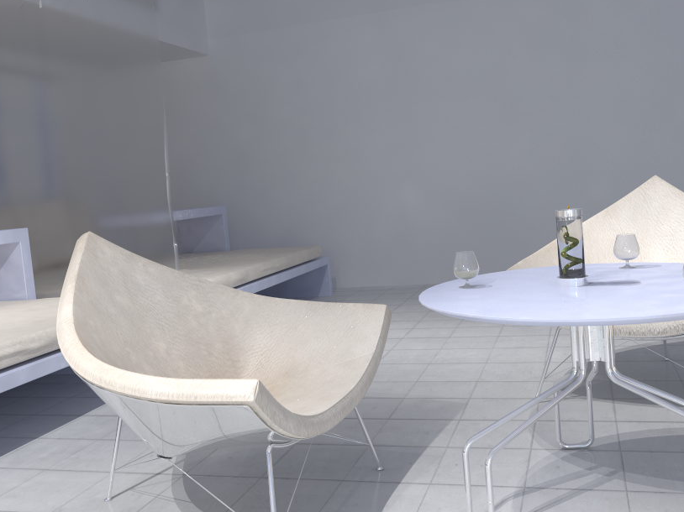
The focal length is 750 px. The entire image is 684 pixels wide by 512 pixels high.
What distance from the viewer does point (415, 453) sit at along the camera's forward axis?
2.26 m

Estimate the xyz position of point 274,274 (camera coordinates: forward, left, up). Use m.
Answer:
(4.73, 0.43, -0.12)

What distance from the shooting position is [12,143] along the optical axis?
150 inches

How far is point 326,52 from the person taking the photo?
19.3 ft

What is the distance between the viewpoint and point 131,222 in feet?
11.9

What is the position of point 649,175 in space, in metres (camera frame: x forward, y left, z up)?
(5.28, -2.19, 0.58)

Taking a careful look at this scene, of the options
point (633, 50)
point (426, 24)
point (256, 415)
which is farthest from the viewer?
point (426, 24)

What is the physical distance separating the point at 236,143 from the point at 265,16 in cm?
106

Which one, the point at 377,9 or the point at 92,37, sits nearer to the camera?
the point at 92,37

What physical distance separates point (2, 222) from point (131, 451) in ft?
6.27

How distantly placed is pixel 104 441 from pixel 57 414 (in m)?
0.51

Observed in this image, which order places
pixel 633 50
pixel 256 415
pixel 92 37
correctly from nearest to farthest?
pixel 256 415 < pixel 92 37 < pixel 633 50

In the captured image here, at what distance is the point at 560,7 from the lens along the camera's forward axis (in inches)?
210

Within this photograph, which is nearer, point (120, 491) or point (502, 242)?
point (120, 491)

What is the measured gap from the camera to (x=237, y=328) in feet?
7.28

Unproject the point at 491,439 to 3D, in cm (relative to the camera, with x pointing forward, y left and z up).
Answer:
(232, -47, -57)

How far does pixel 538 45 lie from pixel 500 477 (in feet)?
13.5

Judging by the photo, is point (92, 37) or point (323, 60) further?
point (323, 60)

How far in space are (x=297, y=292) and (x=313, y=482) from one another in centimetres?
366

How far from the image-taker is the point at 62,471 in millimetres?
2384

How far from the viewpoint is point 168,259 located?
3.64 meters

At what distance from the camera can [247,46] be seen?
6.08 m

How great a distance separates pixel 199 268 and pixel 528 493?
9.85ft
